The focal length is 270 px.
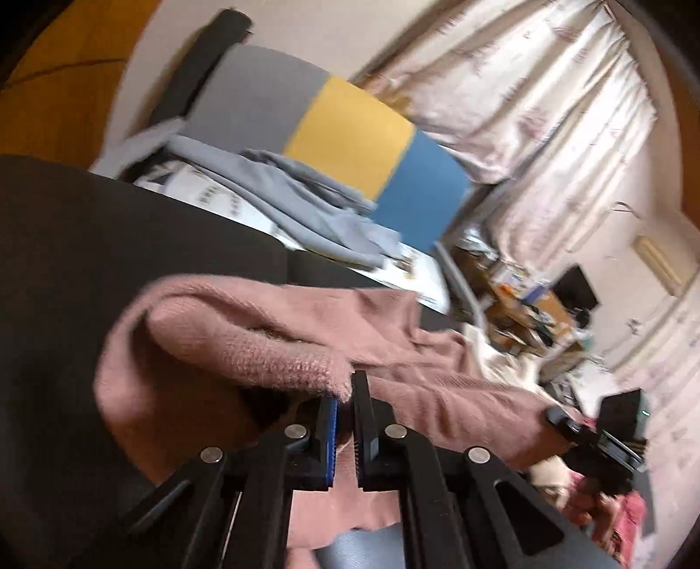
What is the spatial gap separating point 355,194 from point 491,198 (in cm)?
86.8

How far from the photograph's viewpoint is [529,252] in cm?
150.7

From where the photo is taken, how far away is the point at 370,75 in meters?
0.87

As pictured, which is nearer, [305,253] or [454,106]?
[305,253]

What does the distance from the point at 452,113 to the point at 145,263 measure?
119.7 centimetres

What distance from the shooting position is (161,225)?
347 millimetres

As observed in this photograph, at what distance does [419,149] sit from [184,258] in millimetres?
933

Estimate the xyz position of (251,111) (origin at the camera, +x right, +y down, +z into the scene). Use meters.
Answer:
(-0.319, -0.582, 0.716)

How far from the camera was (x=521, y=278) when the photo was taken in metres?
1.44

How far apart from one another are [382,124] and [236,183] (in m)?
0.56

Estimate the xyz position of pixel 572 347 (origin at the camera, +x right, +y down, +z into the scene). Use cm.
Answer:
(247.5, 64.0, 217.2)

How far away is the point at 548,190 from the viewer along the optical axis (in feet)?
3.88

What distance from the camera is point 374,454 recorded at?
63 mm

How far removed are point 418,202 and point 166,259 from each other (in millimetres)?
958

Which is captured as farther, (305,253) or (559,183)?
(559,183)

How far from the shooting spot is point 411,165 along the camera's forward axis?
96.2 cm

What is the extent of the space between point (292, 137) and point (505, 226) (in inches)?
47.43

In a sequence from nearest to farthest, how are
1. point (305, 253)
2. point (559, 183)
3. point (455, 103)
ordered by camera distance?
point (305, 253) < point (455, 103) < point (559, 183)

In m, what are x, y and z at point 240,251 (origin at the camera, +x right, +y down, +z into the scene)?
(-0.182, -0.058, 0.421)

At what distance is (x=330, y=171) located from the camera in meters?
0.89

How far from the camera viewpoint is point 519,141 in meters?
1.02

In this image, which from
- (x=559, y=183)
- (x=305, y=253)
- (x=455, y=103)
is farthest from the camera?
(x=559, y=183)

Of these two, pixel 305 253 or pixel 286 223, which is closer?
pixel 305 253
